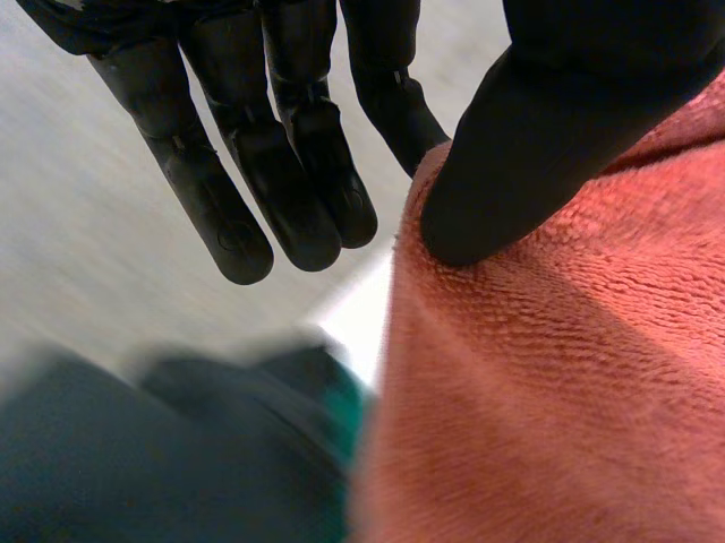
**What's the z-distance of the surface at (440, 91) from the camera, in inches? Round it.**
The estimated depth of the surface at (440, 91) from the camera is 28 inches.

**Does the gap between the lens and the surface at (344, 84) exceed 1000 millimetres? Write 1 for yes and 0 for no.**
0

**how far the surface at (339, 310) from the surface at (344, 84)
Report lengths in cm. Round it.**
Measured in 3D, the distance from the surface at (339, 310) to the surface at (344, 84) is 32 centimetres.

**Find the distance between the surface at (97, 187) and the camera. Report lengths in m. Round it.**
The distance from the camera to the surface at (97, 187) is 0.51 metres.

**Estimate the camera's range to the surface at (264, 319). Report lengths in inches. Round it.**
Looking through the camera, the surface at (264, 319) is about 23 inches away.

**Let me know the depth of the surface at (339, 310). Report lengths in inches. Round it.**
The surface at (339, 310) appears at a camera distance of 24 inches.

